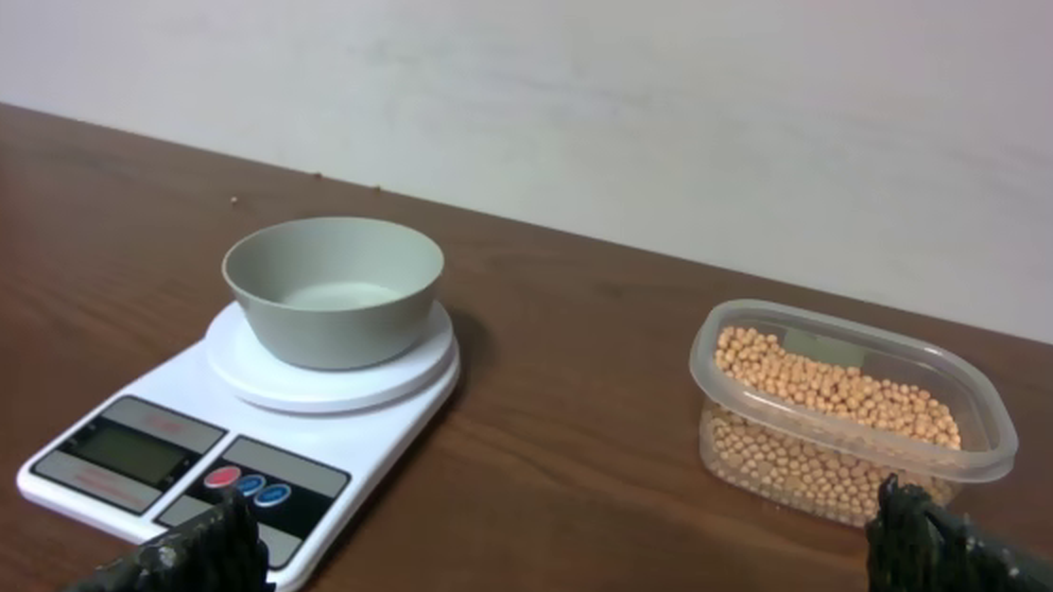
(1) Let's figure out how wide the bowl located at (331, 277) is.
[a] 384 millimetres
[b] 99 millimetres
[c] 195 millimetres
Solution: [b]
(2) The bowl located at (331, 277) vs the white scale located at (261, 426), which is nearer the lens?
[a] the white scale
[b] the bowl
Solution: [a]
